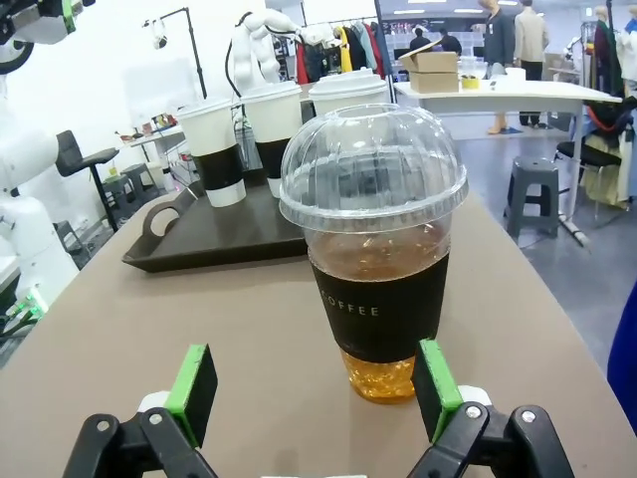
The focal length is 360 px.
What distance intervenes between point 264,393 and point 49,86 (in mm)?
3322

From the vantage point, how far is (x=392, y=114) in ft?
0.476

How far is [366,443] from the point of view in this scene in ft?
0.654

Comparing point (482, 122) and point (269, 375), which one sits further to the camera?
point (482, 122)

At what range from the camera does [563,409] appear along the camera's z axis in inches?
7.16

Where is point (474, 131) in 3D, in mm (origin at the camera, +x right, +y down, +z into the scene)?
(1879, -1417, 3950)

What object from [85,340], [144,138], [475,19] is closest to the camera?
[85,340]

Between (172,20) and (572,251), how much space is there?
2.949 metres

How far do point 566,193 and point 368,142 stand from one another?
271.9cm

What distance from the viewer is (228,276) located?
0.395m

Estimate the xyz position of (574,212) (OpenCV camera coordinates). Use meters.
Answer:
(1.726, -0.245, 2.004)

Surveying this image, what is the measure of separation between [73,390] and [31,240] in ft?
1.512

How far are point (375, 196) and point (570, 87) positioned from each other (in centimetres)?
221.9

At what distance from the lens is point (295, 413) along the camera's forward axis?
0.748 feet

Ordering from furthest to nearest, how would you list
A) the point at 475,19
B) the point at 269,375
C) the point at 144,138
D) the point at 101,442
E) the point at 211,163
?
1. the point at 475,19
2. the point at 144,138
3. the point at 211,163
4. the point at 269,375
5. the point at 101,442

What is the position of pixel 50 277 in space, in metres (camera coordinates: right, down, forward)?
(-0.551, 0.058, 0.594)

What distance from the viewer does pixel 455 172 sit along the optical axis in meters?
0.143

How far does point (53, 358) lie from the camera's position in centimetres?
30.7

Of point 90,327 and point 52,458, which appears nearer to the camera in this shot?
point 52,458

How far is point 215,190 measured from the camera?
0.554m

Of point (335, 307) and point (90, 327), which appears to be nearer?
point (335, 307)

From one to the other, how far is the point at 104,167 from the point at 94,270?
3.311 metres

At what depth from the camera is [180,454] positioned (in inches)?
3.02
